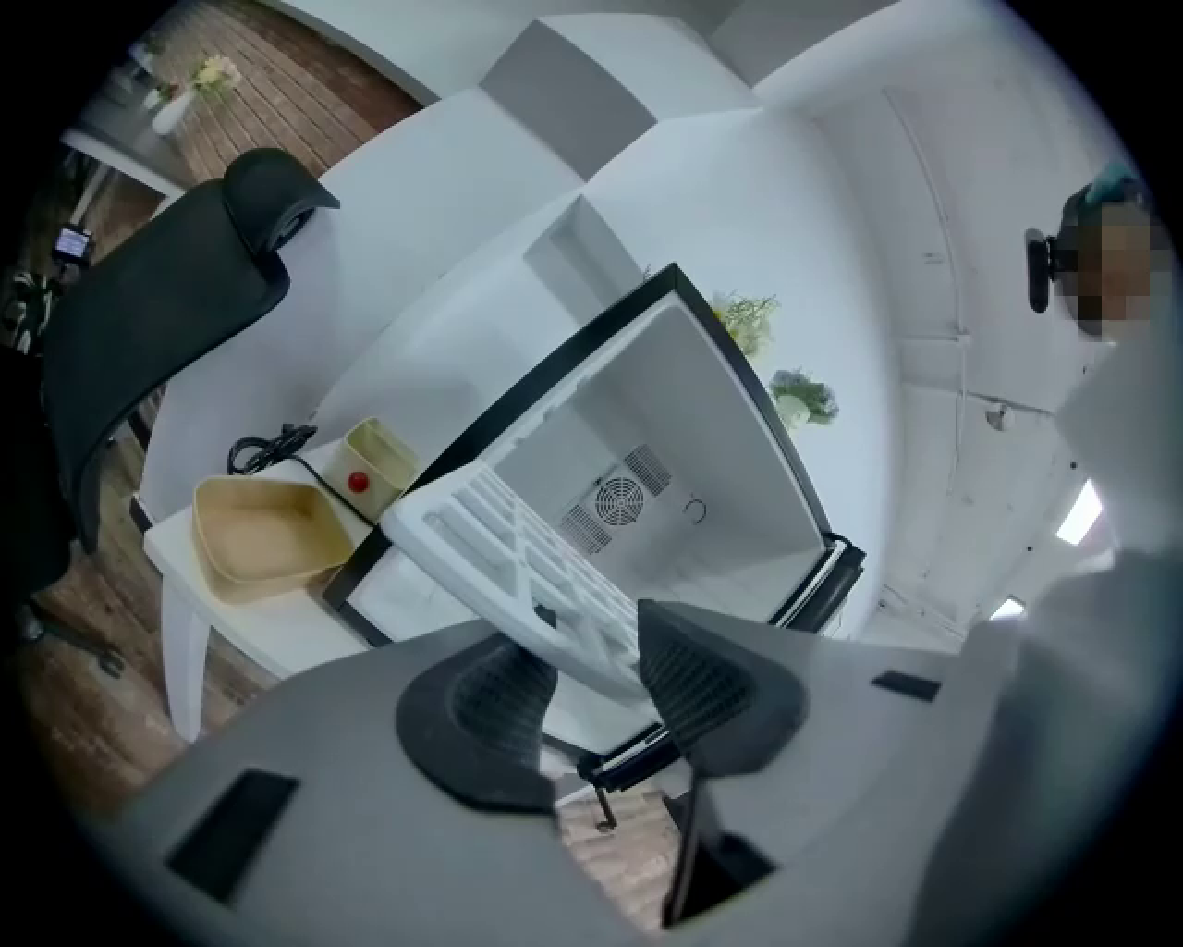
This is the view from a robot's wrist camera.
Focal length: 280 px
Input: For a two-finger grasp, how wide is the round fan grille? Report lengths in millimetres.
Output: Roughly 76 mm
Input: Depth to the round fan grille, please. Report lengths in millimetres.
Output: Roughly 439 mm
